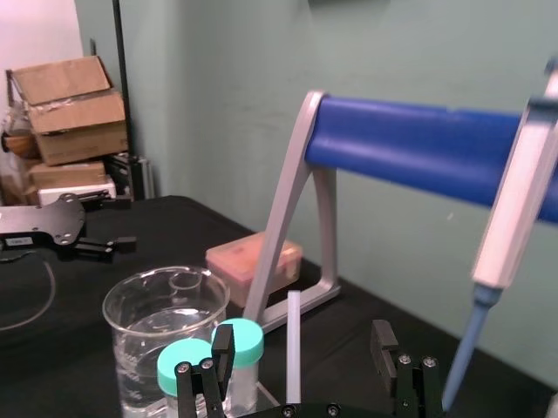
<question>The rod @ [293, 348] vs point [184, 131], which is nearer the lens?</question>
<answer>the rod @ [293, 348]</answer>
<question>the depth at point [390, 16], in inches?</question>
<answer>Looks like 26.5in.</answer>
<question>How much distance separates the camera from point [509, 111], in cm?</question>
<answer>Close to 56.1cm.</answer>
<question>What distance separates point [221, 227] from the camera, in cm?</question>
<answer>It's roughly 69.5cm from the lens.</answer>
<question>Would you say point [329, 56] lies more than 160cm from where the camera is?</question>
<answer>No</answer>
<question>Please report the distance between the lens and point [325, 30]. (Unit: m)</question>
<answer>Approximately 0.793m.</answer>
